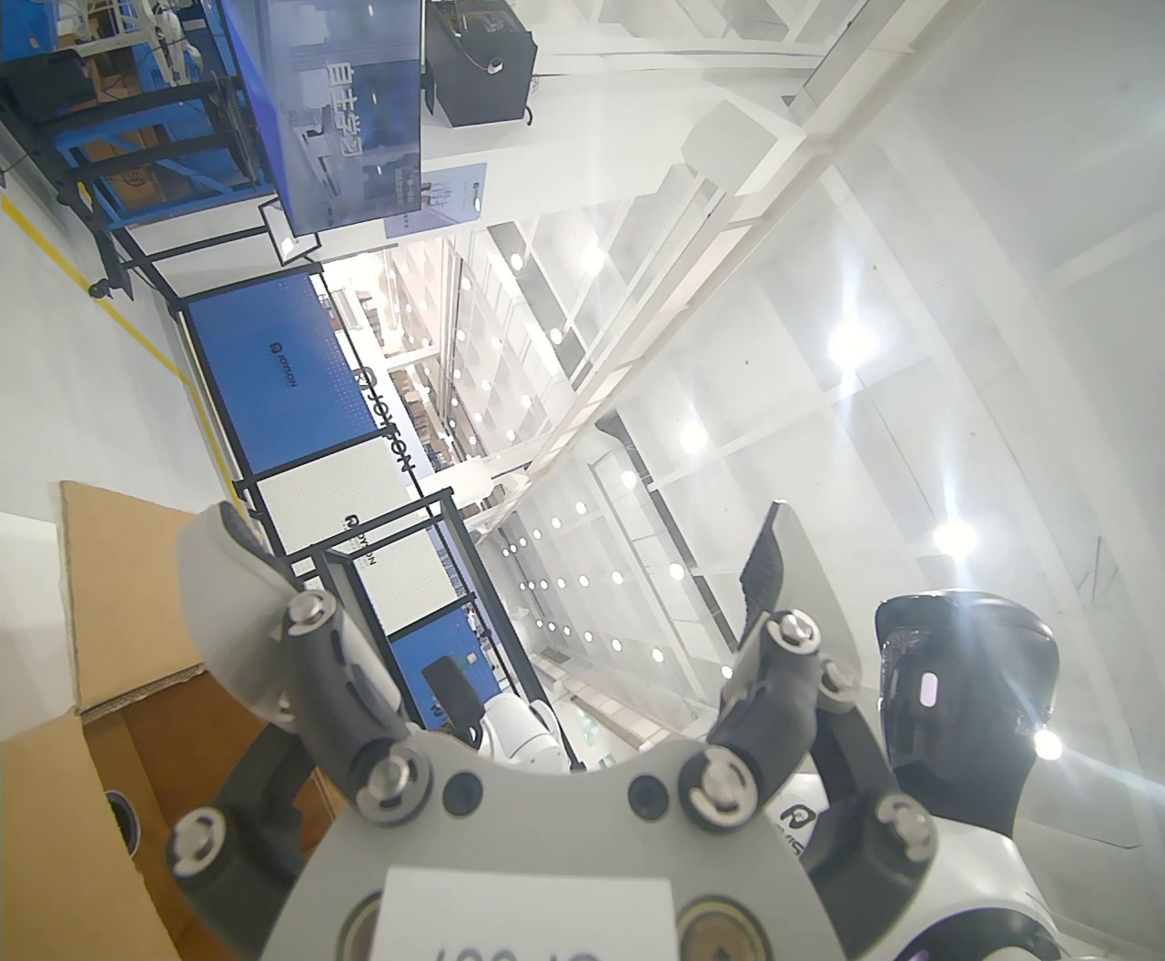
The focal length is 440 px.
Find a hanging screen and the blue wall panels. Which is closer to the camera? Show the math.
Hanging screen: pixel (337, 110), depth ≈ 205.1 cm
Blue wall panels: pixel (274, 383), depth ≈ 300.8 cm
Compare the depths: 205.1 < 300.8
Closer: hanging screen
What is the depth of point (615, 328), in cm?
575.2
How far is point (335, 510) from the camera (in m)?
2.969
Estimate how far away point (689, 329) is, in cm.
562.3
